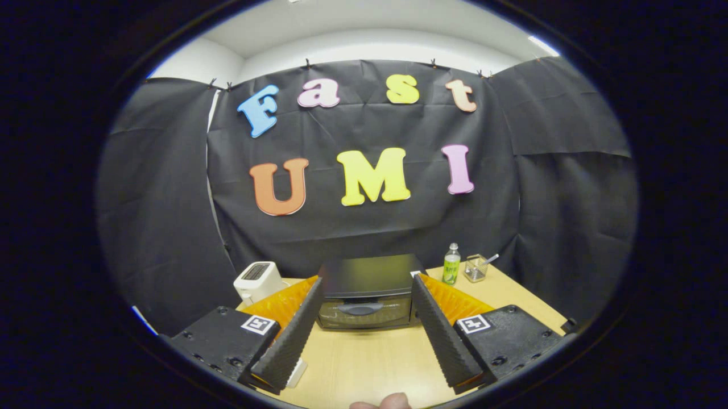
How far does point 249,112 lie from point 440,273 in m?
1.427

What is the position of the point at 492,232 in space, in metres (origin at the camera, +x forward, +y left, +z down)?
(0.961, -0.781, 0.184)

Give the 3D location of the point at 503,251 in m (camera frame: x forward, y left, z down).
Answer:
(0.972, -0.921, 0.352)

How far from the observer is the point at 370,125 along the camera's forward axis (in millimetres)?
873

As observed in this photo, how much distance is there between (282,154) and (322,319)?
33.97 inches

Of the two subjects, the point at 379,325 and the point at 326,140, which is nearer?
the point at 379,325

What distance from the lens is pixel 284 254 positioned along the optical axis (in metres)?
0.858

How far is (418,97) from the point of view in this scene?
0.873 metres

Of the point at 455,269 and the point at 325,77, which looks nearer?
the point at 455,269

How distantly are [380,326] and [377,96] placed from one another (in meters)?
1.208

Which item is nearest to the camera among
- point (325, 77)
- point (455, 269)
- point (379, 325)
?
point (379, 325)

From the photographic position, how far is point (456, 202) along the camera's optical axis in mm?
944

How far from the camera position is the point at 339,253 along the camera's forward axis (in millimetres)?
900

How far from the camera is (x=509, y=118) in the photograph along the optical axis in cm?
81.2

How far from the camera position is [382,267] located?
0.530 m

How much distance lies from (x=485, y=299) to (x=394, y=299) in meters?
0.385

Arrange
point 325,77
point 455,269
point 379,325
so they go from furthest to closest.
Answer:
point 325,77, point 455,269, point 379,325

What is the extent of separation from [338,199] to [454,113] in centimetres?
91.1

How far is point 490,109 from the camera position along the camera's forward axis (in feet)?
2.863

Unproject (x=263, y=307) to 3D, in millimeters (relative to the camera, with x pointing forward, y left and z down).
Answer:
(83, 66, 72)

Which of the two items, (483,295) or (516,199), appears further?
(516,199)

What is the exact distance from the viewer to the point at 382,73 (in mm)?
832

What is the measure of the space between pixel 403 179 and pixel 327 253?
58.4cm
